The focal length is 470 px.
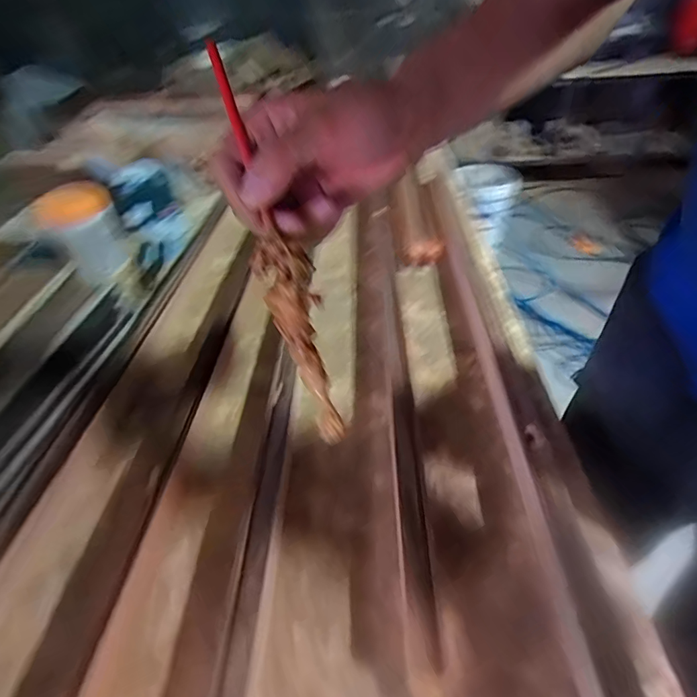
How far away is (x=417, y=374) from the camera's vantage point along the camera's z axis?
65.6 cm

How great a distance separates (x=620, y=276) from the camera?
6.793 feet

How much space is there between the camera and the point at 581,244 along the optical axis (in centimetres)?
233.1

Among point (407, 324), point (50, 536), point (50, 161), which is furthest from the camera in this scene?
point (50, 161)

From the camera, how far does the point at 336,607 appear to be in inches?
16.92

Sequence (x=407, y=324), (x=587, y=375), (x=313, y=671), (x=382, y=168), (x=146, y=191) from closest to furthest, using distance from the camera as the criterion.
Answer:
1. (x=382, y=168)
2. (x=313, y=671)
3. (x=587, y=375)
4. (x=407, y=324)
5. (x=146, y=191)

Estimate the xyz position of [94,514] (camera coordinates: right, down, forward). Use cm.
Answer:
(-27.9, 18.1, 51.1)

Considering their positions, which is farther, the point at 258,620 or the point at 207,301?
the point at 207,301

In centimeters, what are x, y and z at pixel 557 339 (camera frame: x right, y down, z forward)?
(80.6, -3.5, 179.7)

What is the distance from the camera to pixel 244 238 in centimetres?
96.8

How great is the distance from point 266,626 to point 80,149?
134.6 cm

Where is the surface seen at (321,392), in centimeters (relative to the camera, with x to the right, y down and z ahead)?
(-1.6, 2.7, 28.3)

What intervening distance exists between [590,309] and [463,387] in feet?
5.22

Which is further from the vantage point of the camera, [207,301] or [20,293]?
[207,301]

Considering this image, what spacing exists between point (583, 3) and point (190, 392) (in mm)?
585

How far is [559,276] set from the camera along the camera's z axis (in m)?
2.17

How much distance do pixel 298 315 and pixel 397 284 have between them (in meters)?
0.55

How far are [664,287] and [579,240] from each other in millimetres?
2221

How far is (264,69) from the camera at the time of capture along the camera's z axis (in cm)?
220.2

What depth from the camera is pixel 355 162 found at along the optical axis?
294 mm

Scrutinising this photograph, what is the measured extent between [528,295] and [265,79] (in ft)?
5.26

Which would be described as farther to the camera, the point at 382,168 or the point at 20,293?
the point at 20,293

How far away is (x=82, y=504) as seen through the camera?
1.673 feet
